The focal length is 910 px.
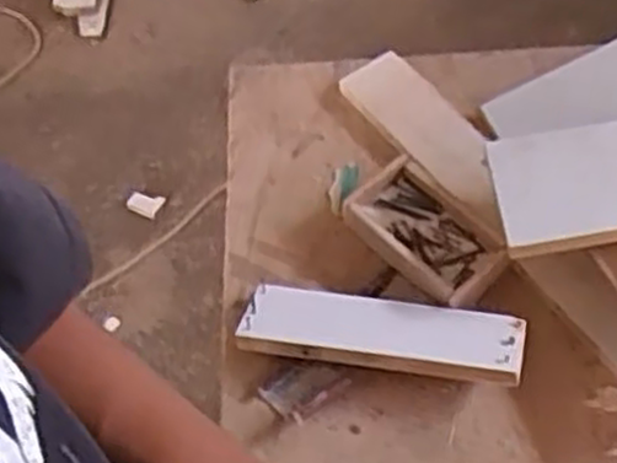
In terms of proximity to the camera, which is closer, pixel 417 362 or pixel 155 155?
pixel 417 362

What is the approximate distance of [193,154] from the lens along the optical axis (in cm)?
169.9

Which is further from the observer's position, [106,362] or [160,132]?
[160,132]

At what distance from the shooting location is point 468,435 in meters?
0.73

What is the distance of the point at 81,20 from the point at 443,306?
51.81 inches

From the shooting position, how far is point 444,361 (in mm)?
730

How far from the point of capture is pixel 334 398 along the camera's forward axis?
0.76 meters

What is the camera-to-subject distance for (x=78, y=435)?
1.154 ft

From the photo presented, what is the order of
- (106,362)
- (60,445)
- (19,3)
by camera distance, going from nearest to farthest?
(60,445) → (106,362) → (19,3)

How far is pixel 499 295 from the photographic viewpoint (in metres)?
0.78

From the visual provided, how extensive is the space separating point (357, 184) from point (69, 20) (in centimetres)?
121.7

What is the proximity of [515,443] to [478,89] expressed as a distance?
36.8 cm

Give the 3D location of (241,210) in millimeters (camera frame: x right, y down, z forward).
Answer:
(-62, -20, 883)

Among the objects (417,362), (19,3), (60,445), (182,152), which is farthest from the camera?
(19,3)

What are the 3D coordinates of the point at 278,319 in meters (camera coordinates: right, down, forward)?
(-0.024, 0.074, 0.772)

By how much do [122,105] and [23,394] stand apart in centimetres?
148.2

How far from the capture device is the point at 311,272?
32.80 inches

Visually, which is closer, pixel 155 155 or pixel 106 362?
pixel 106 362

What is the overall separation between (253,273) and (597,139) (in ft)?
1.08

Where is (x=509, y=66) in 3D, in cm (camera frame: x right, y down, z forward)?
(20.8, -17.1, 92.1)

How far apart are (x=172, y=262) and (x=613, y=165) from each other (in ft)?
3.35

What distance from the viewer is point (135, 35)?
1.81 metres

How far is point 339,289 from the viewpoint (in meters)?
0.82
